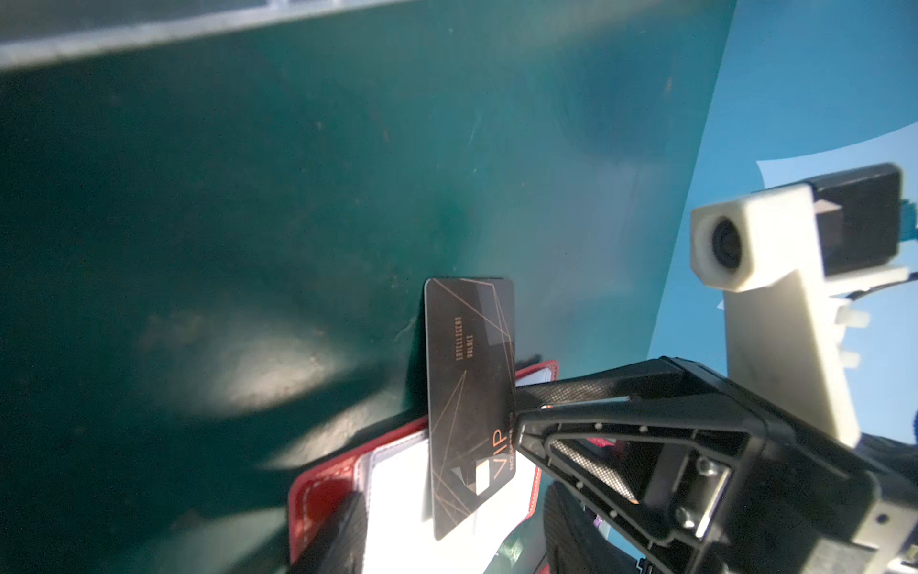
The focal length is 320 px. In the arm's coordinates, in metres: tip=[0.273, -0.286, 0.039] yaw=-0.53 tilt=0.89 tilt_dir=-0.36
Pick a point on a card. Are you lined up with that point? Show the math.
Card: pixel (466, 305)
Spot straight below the gripper: (403, 447)
Gap right in the picture ≈ 0.031 m
Gap up in the picture ≈ 0.040 m
Picture right, in the arm's axes = (cos(yaw), sin(yaw)) = (cos(-0.53), sin(-0.53)) = (0.863, -0.506)
Picture up, in the arm's axes = (-sin(yaw), cos(yaw)) = (0.506, 0.863)
Move = gap right × picture right + gap up × picture up = 0.031 × (0.863, -0.506) + 0.040 × (0.506, 0.863) = (0.047, 0.019) m
New position = tip + move = (0.273, -0.286) + (0.047, 0.019) = (0.320, -0.267) m
Length of the move = √(0.047² + 0.019²) = 0.051 m
Lined up (within 0.02 m)? 0.051 ≥ 0.02, so no
